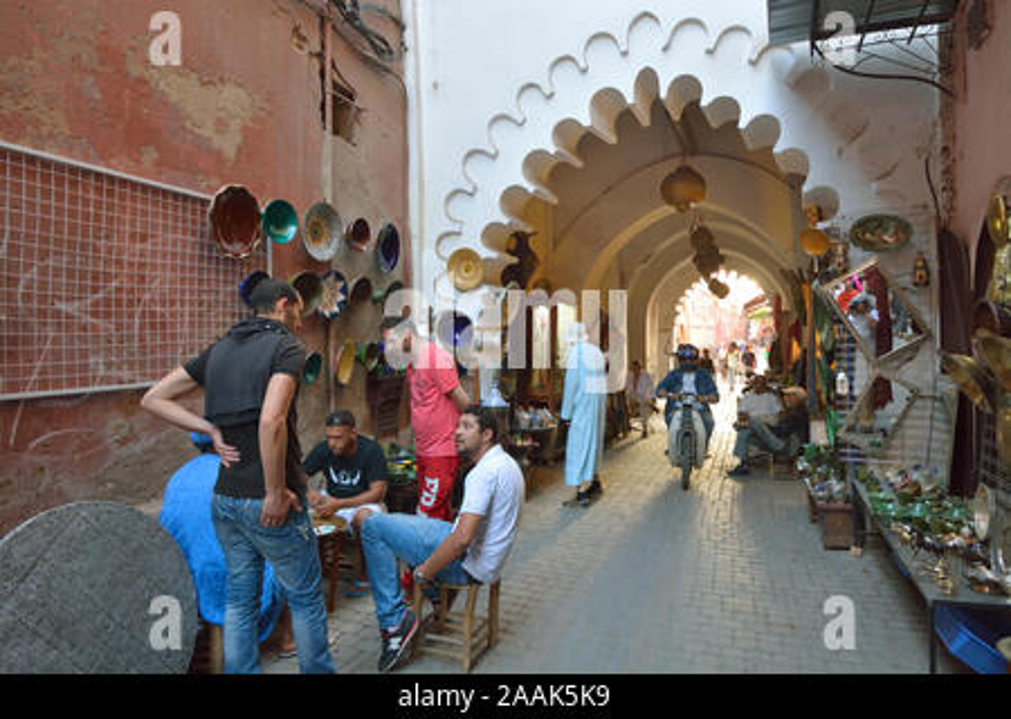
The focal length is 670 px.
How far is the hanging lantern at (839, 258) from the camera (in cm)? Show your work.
Edges: (838, 241), (838, 270)
Real size ~ 22.8 cm
Size in pixels = 270 - 241 = 29 px
Distance from the camera = focal length * real size / size in pixels = 670 * 22.8 / 29 = 526.8 cm
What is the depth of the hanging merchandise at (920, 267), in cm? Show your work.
Edges: (920, 251), (920, 288)
Real size ~ 26.2 cm
Size in pixels = 288 - 251 = 37 px
Distance from the camera = focal length * real size / size in pixels = 670 * 26.2 / 37 = 474.4 cm
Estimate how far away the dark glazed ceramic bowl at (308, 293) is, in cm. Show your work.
Edges: (306, 270), (306, 316)
Real size ~ 32.4 cm
Size in pixels = 316 - 270 = 46 px
Distance from the camera = focal length * real size / size in pixels = 670 * 32.4 / 46 = 471.9 cm
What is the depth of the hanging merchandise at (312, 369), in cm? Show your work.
Edges: (315, 351), (310, 383)
Real size ~ 23.9 cm
Size in pixels = sqrt((315 - 310)**2 + (383 - 351)**2) = 32 px
Distance from the camera = focal length * real size / size in pixels = 670 * 23.9 / 32 = 500.4 cm
